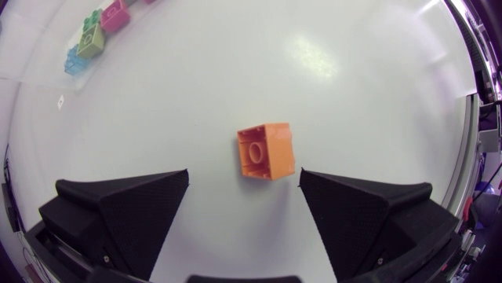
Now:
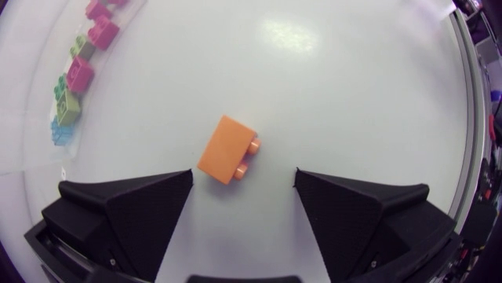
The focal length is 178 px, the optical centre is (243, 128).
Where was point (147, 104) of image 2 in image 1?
[170, 68]
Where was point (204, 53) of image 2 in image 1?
[238, 43]
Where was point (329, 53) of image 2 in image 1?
[343, 87]
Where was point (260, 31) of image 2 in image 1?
[292, 45]
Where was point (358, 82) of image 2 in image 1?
[359, 121]
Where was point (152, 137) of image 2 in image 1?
[163, 98]
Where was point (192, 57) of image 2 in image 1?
[226, 43]
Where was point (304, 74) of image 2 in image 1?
[316, 95]
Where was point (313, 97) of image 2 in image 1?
[316, 118]
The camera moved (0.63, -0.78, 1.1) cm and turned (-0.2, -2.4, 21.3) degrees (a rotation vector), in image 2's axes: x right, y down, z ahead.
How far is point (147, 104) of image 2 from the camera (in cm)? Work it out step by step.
Same point in image 1: (170, 68)
Lens distortion: too large to triangulate
Depth by eye ~ 12.9 cm
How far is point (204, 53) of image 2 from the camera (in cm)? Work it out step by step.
Same point in image 1: (238, 43)
Lens distortion: too large to triangulate
Depth by eye ~ 12.6 cm
